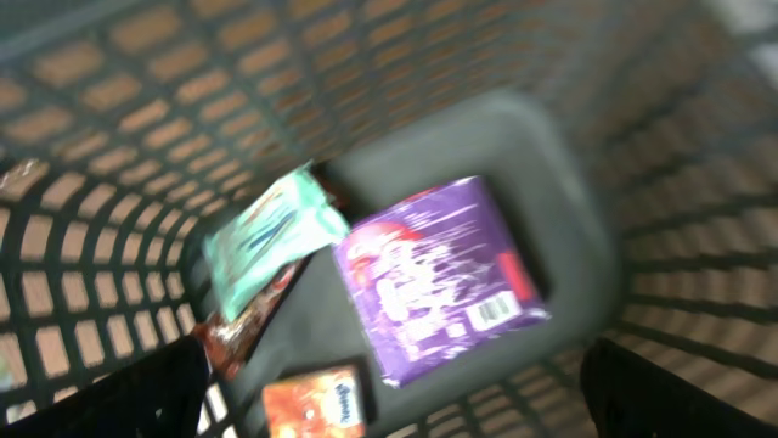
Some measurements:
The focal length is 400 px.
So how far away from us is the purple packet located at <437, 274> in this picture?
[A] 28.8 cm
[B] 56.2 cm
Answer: [A] 28.8 cm
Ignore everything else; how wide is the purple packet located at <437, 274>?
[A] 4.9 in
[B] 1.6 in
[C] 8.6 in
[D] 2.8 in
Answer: [A] 4.9 in
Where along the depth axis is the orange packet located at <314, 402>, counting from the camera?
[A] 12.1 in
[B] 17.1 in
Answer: [A] 12.1 in
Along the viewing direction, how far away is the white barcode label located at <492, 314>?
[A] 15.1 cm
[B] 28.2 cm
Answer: [B] 28.2 cm
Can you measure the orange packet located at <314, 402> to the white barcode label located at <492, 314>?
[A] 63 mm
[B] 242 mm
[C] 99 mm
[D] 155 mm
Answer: [D] 155 mm
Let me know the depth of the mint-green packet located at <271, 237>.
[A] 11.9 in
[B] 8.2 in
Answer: [A] 11.9 in
